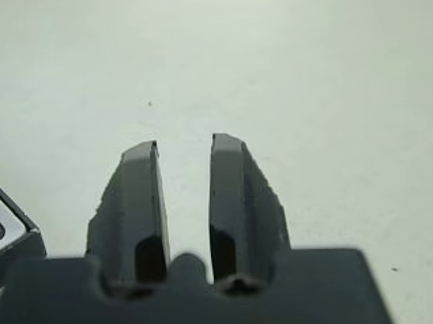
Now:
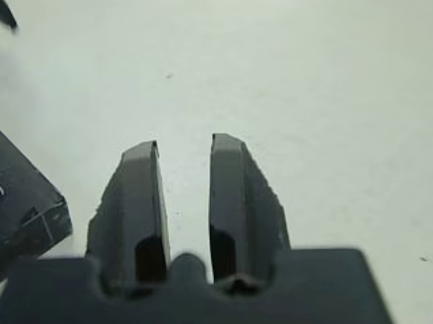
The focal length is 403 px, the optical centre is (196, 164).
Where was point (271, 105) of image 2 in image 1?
[248, 128]
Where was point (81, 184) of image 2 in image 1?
[65, 210]
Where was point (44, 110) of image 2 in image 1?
[30, 141]
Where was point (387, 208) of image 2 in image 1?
[359, 222]
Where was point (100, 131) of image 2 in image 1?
[84, 159]
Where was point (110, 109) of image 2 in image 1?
[94, 138]
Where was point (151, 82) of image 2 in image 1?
[134, 110]
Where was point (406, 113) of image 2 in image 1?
[377, 131]
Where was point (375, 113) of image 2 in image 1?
[347, 132]
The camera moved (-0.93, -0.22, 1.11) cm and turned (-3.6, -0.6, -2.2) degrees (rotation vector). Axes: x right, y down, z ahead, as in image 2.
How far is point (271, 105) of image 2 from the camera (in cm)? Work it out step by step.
Same point in image 1: (248, 128)
Lens distortion: small
With the camera's turn undone = (248, 128) rotated by (3.6, 0.6, 2.2) degrees = (255, 104)
Disparity in x = 255 − 271 = -16 px
Pixels from centre = 255 − 196 = 59 px
Depth = (focal length × move right − pixels from centre × move ahead) ÷ disparity = (403 × (-0.93) − 59 × 1.11) ÷ (-16) = (-374.79 − 65.49) ÷ (-16) = -440.28 ÷ (-16) = 27.5 cm
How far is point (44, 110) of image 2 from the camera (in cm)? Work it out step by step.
Same point in image 1: (30, 141)
Lens distortion: small
With the camera's turn undone = (30, 141) rotated by (3.6, 0.6, 2.2) degrees = (35, 109)
Disparity in x = 35 − 44 = -9 px, too small to triangulate
Depth by eye ≈ 23.8 cm
